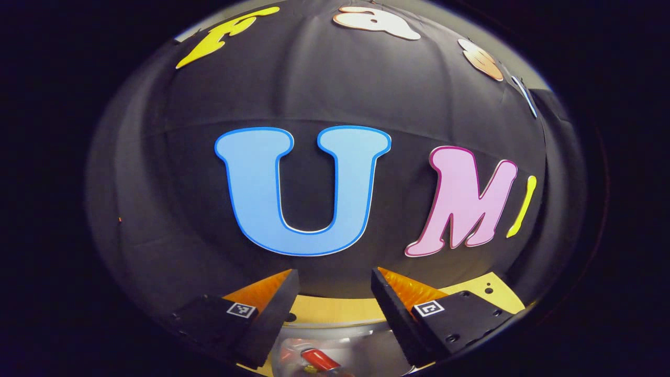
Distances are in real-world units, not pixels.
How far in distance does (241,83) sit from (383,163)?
346 millimetres

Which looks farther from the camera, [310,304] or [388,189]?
[310,304]

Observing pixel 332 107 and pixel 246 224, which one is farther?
pixel 246 224

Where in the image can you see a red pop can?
(320, 361)

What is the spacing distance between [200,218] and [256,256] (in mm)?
189

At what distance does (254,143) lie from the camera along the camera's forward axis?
27.2cm

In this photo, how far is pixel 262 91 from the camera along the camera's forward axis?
0.24 meters

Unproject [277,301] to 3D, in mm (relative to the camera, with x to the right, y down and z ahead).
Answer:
(-35, 76, 78)

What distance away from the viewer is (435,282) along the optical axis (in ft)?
1.46

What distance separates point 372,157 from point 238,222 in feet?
1.05

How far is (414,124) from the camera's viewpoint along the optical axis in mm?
274

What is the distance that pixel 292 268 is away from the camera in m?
0.38

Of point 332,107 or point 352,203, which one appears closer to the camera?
point 332,107

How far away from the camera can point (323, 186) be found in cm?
30.8

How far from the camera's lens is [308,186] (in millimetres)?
307

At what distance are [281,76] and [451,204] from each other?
0.47m

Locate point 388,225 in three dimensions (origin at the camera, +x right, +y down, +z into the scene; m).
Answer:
(0.115, 0.082, 0.339)

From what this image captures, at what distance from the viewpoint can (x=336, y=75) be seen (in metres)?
0.25
